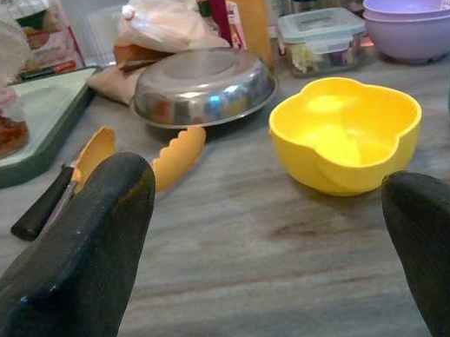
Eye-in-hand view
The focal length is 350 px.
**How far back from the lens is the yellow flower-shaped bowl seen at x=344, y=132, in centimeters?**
roughly 30.4 cm

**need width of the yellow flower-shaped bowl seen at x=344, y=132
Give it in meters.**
roughly 0.103 m

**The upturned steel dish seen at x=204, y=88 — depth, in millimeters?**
roughly 364 mm

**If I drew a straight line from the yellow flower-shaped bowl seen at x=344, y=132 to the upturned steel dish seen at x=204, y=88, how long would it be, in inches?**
roughly 5.9 in

